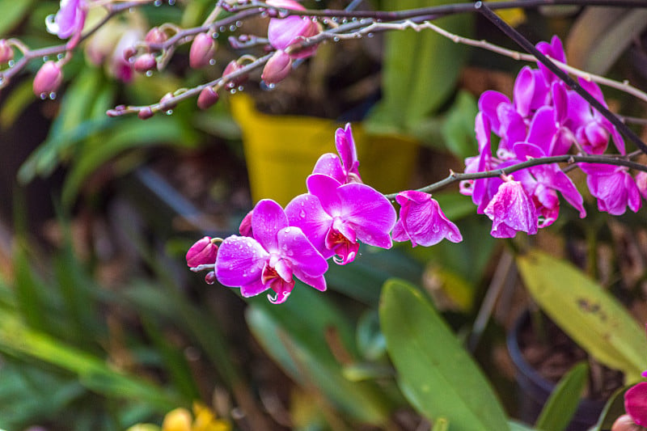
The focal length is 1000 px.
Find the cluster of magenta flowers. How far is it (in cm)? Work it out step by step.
Location: (318, 229)
Endpoints: (192, 268), (429, 195)
Size in pixels = sqrt((429 - 192)^2 + (268 - 195)^2) = 248 px
Physical size ≈ 13.6 cm
Distance from the camera = focal length * physical size / size in pixels = 1000 * 13.6 / 248 = 54.8 cm
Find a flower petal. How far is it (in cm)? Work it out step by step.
Location: (368, 213)
Endpoints: (347, 184), (391, 246)
Size in pixels = sqrt((391 - 347)^2 + (246 - 184)^2) = 76 px
Physical size ≈ 4.1 cm
Distance from the camera = focal length * physical size / size in pixels = 1000 * 4.1 / 76 = 53.9 cm
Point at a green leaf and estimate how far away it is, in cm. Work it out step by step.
Location: (436, 364)
Endpoints: (382, 289), (484, 430)
Size in pixels = sqrt((484 - 382)^2 + (430 - 289)^2) = 174 px
Physical size ≈ 13.1 cm
Distance from the camera = focal length * physical size / size in pixels = 1000 * 13.1 / 174 = 75.3 cm
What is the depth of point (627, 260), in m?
0.895
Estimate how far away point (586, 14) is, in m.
0.825
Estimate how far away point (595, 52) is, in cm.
80.8
